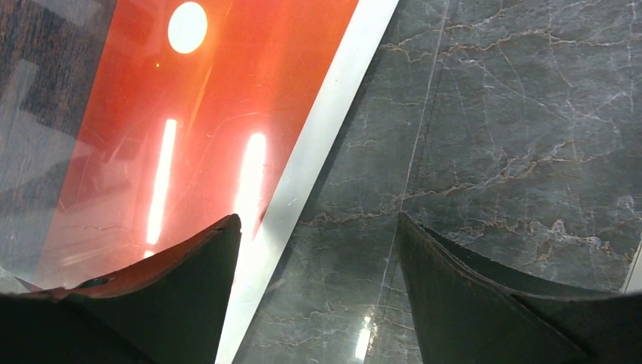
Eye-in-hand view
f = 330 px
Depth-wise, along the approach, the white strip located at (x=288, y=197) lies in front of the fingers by 17mm.
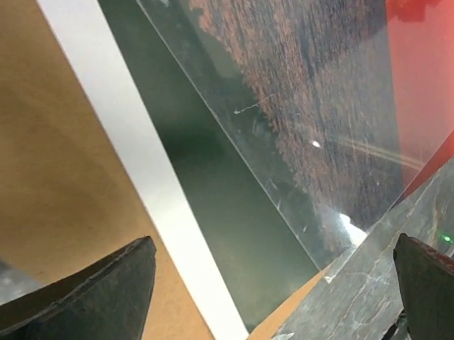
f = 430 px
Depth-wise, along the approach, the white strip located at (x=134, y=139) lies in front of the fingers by 29mm.
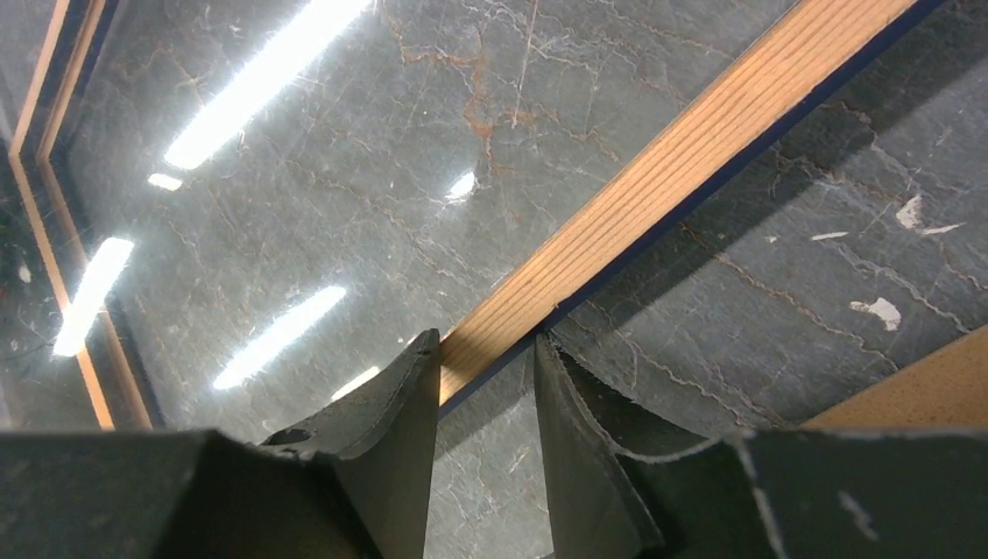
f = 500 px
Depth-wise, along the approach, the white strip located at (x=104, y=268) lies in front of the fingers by 131mm.
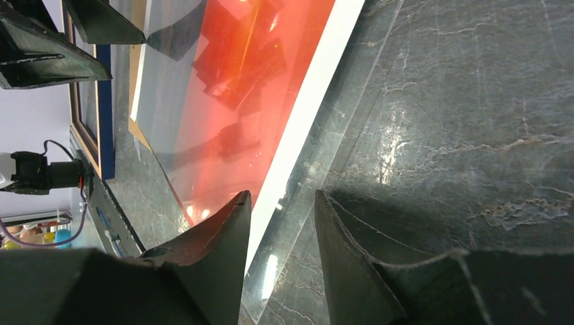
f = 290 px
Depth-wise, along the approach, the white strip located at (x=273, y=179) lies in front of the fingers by 21mm.
